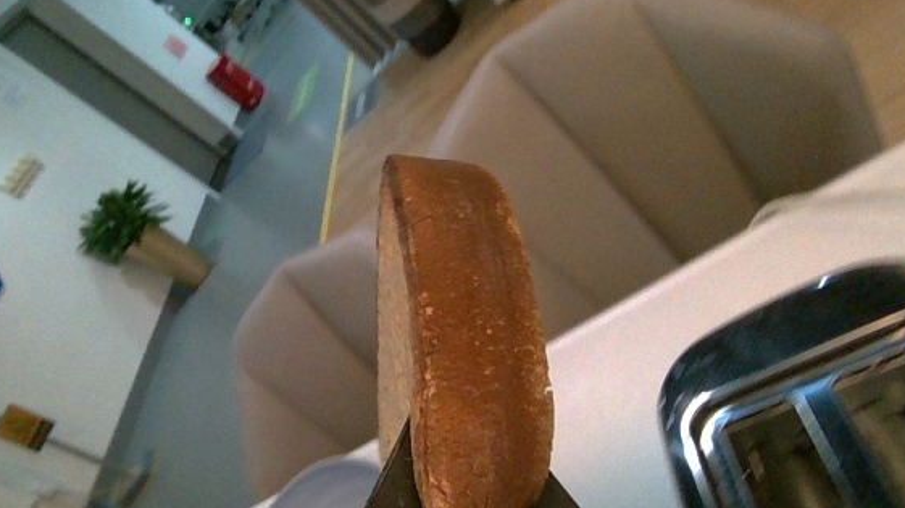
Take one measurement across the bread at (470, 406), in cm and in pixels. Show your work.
True size ~ 1.8 cm
Edge pixels: (411, 413), (550, 398)
Size in the image = sqrt((550 - 411)**2 + (413 - 398)**2) = 140 px
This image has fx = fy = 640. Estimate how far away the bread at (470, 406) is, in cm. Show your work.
Depth = focal length * true size / size in the image = 640 * 1.8 / 140 = 8.2 cm
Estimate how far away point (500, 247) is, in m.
0.089
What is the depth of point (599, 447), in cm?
59.1
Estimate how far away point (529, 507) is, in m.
0.075
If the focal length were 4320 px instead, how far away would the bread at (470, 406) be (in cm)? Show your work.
Depth = focal length * true size / size in the image = 4320 * 1.8 / 140 = 55.5 cm
